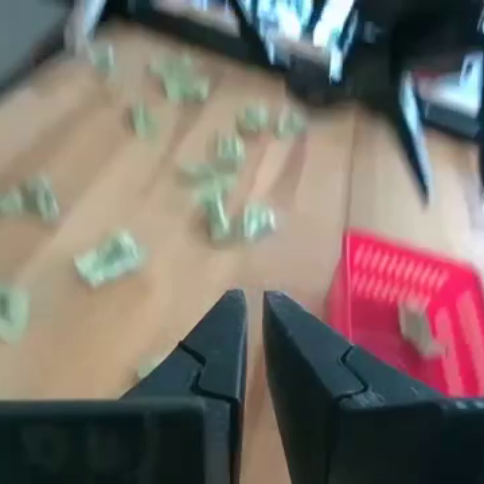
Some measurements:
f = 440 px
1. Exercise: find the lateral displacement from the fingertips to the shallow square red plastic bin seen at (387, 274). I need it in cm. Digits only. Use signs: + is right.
+12.1
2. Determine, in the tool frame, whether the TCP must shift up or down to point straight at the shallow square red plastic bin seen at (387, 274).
down
